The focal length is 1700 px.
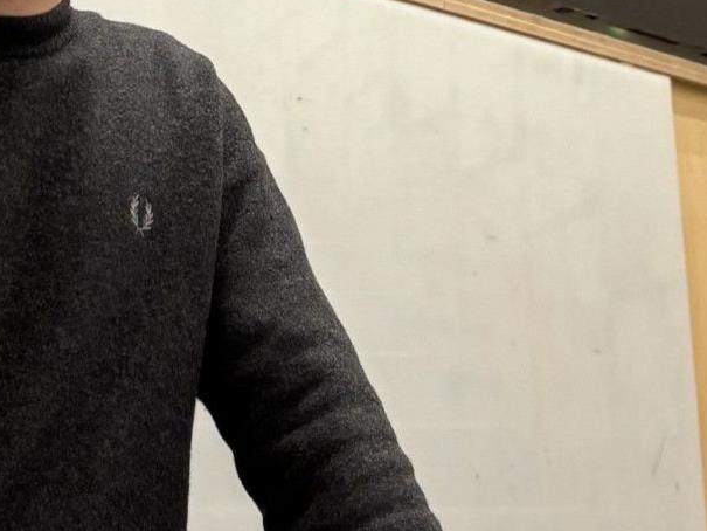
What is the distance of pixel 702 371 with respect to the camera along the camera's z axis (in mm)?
3598

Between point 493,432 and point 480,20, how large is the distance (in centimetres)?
82

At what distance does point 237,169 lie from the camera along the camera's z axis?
4.05ft

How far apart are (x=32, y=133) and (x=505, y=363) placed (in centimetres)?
210

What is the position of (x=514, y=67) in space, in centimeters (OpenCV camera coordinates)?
(32, -39, 332)

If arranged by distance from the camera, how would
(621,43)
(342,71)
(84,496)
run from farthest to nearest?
(621,43), (342,71), (84,496)

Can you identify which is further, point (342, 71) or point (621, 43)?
point (621, 43)

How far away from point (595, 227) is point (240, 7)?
93 cm

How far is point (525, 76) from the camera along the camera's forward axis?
334 centimetres

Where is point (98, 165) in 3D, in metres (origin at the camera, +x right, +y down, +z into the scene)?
(-0.17, -0.07, 1.14)

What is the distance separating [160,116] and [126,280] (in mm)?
150

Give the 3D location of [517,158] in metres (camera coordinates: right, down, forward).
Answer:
(0.32, -0.21, 3.30)

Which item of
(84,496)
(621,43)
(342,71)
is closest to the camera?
(84,496)

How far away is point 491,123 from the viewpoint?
3.26 meters

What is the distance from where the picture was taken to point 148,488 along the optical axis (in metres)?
1.08

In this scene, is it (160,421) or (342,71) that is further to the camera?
(342,71)

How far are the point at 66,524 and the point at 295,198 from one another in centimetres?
188

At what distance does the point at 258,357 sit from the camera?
44.8 inches

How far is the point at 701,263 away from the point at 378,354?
1021 mm

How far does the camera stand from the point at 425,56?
3164 mm

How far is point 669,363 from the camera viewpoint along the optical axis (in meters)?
3.46

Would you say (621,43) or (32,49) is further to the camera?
(621,43)

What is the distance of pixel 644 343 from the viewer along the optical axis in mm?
3425
